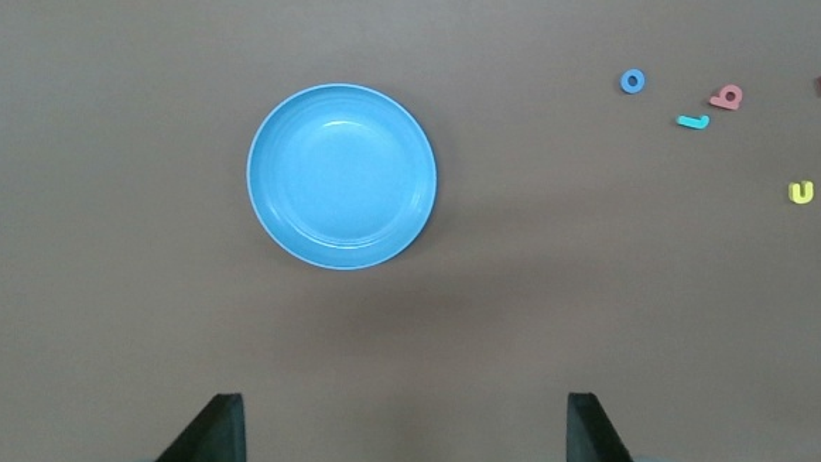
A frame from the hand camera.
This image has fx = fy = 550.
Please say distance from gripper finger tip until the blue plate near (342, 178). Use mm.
My estimate: 444 millimeters.
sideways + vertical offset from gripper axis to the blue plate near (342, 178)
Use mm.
Move 98 millimeters left and 46 millimeters up.
